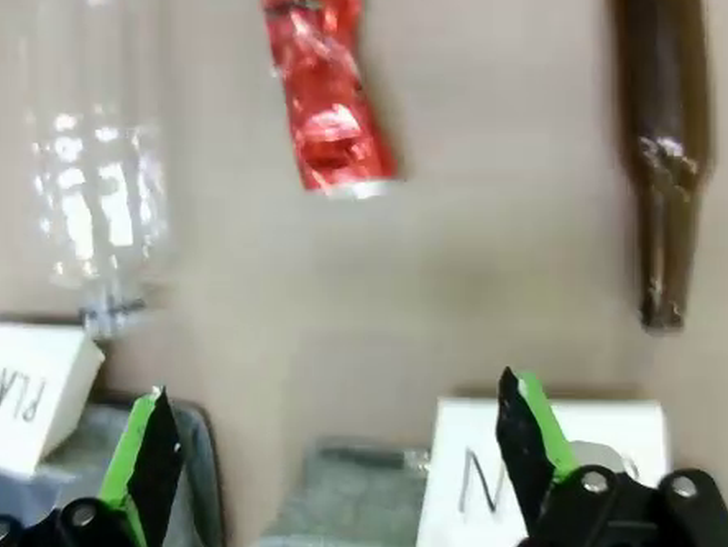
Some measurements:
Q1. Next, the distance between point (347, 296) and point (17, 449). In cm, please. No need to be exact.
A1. Around 22 cm.

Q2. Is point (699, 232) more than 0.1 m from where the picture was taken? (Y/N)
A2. Y

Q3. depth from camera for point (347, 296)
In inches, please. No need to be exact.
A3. Its depth is about 14 in.

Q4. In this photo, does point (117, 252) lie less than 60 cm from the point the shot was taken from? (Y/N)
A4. Y

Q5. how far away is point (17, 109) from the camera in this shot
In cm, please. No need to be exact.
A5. It's about 37 cm away.

